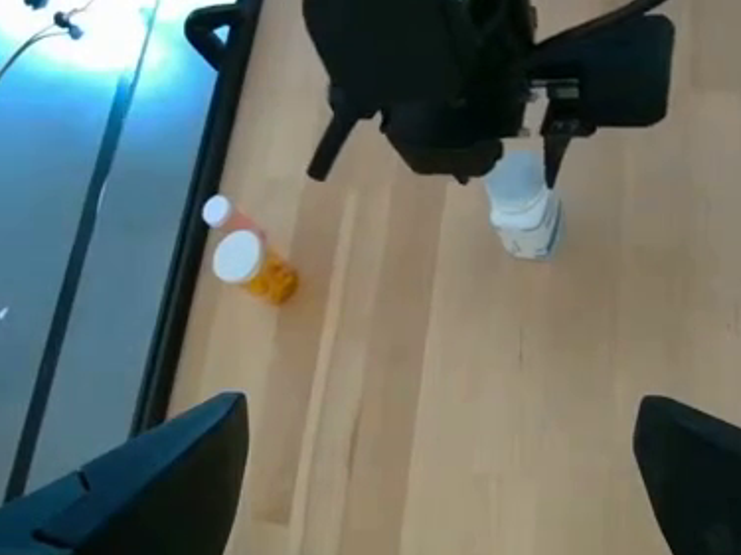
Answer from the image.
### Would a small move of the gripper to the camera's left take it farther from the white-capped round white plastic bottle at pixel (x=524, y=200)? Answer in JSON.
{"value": "yes"}

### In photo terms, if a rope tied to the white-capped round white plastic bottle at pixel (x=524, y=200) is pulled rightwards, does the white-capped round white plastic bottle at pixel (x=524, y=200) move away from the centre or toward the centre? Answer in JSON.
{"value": "away from the centre"}

